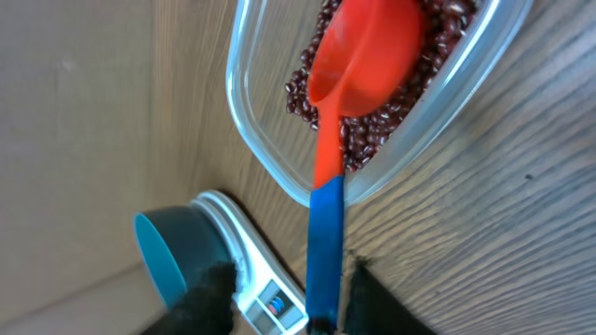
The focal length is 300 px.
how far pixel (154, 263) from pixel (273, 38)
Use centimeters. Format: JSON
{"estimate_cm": 35.7}

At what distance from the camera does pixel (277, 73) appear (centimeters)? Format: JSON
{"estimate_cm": 26.6}

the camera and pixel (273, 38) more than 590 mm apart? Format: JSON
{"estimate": false}

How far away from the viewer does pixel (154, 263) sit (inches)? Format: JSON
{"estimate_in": 17.0}

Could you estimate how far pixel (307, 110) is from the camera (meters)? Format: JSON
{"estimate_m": 0.208}

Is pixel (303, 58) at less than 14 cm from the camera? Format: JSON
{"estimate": false}

